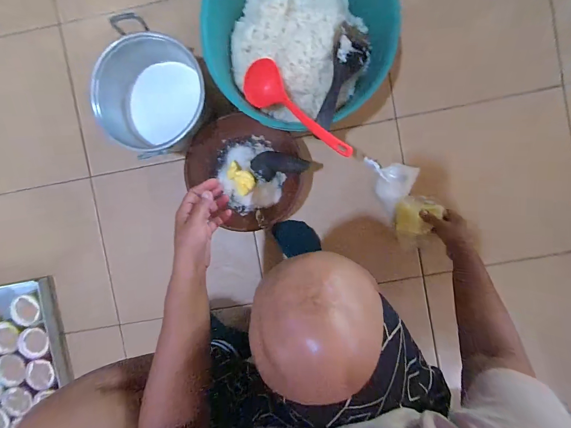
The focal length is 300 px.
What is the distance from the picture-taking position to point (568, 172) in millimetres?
710

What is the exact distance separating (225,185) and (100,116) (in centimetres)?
29.7

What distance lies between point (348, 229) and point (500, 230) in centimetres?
54.2

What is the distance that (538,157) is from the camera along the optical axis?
30.55 inches

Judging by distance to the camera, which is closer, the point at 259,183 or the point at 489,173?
the point at 259,183

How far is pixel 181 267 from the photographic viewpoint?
0.417 m

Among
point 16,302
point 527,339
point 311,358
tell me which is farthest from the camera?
point 527,339

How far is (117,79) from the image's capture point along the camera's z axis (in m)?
0.629

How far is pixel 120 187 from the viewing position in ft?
2.708

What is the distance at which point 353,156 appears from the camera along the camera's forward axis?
718 millimetres

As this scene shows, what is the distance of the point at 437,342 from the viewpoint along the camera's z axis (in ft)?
2.348

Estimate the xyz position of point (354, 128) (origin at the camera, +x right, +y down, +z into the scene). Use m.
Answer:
(0.171, -0.212, 0.726)

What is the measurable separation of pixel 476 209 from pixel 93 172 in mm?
1159

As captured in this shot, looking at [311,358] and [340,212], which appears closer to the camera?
[311,358]

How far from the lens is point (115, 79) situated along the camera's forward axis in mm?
627

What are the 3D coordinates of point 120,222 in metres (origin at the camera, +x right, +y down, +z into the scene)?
(-0.463, 0.025, 0.829)

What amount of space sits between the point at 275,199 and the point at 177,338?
14.99 inches

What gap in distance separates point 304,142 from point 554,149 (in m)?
0.625

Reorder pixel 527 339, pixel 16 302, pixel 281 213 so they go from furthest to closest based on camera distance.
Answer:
pixel 527 339, pixel 16 302, pixel 281 213

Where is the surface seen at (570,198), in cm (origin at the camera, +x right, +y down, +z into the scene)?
(69.3, -3.7, 71.8)

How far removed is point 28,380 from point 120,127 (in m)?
0.690

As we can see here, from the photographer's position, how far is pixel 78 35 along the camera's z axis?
0.769 m

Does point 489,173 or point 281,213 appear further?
point 489,173
